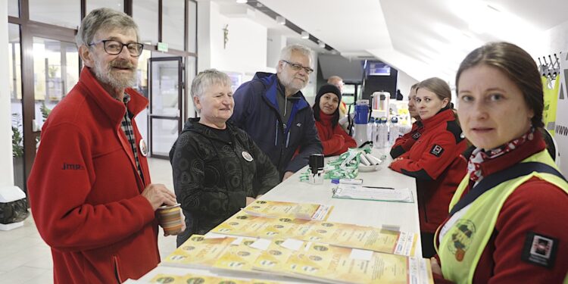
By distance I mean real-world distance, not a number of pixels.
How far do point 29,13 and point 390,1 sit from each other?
4.70m

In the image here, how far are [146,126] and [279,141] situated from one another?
705 centimetres

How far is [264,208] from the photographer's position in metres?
1.73

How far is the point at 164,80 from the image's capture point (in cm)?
889

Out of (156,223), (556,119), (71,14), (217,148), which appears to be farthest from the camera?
(71,14)

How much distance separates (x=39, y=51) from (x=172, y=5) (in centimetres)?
355

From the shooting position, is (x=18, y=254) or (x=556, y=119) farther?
(x=18, y=254)

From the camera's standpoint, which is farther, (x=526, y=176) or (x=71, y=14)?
(x=71, y=14)

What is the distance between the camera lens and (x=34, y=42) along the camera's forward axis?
16.5 ft

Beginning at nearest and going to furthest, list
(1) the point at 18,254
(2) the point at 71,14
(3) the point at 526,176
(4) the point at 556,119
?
(3) the point at 526,176
(4) the point at 556,119
(1) the point at 18,254
(2) the point at 71,14

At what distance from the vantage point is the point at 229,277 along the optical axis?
3.52 feet

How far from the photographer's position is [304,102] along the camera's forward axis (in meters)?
2.94

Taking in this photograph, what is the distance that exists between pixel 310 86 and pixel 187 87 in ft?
35.4

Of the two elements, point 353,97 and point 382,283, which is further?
point 353,97

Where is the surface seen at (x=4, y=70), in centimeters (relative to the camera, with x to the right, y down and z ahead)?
(-277, -71, 418)

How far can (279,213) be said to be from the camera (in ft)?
5.45

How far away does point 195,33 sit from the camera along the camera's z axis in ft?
29.3

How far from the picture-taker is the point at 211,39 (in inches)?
351

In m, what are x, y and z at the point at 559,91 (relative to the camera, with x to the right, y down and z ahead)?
(1.83, -0.34, 2.81)

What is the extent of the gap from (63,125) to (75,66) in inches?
199

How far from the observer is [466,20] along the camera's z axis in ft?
16.3

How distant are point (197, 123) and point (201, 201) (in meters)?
0.40

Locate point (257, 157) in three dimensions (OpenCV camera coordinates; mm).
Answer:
(-142, 86, 2285)
